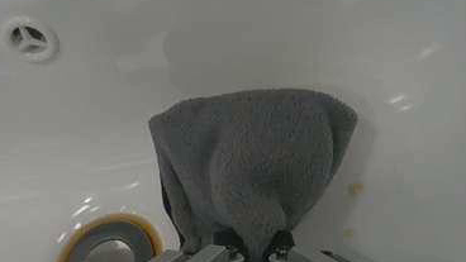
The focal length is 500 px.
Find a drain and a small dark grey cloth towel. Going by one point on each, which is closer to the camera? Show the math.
Drain: pixel (27, 37), depth ≈ 26.1 cm
Small dark grey cloth towel: pixel (250, 160), depth ≈ 17.8 cm
Depths: 17.8 < 26.1
Answer: small dark grey cloth towel
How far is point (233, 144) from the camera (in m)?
0.18
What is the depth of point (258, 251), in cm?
16.4
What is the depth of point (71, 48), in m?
0.27
